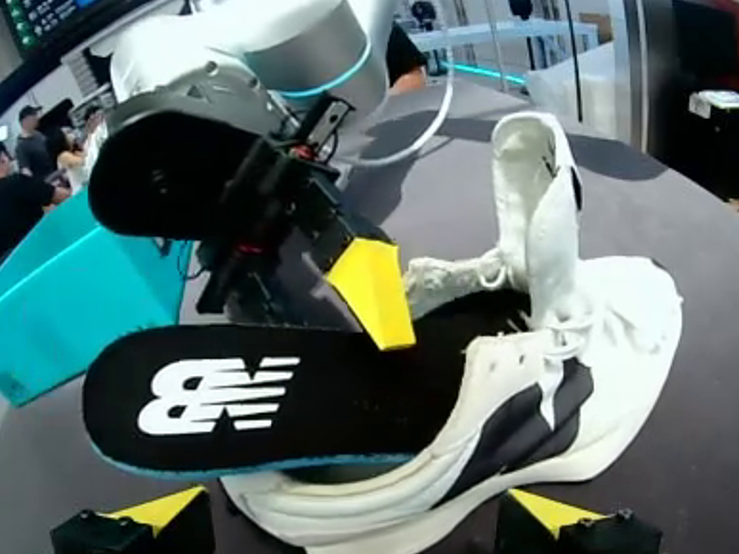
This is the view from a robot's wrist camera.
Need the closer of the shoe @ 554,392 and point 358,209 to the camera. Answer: The shoe @ 554,392
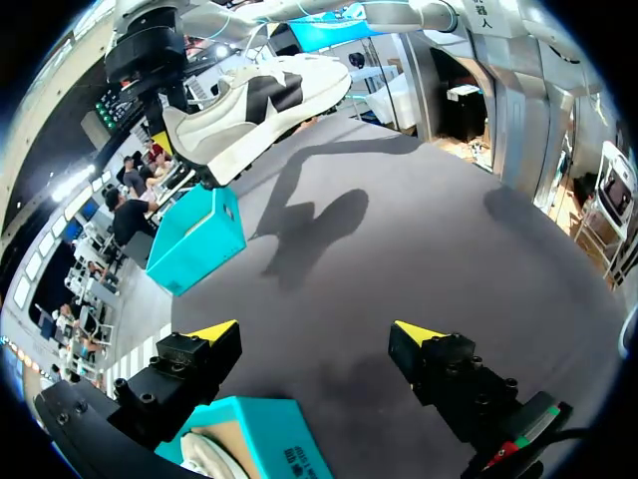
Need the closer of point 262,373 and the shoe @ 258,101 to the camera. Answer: The shoe @ 258,101
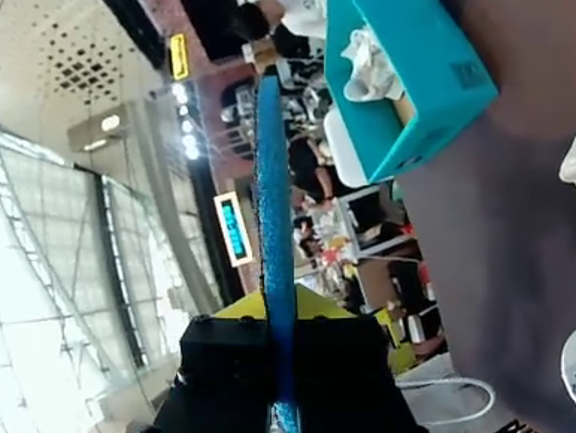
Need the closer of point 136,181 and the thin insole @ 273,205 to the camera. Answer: The thin insole @ 273,205
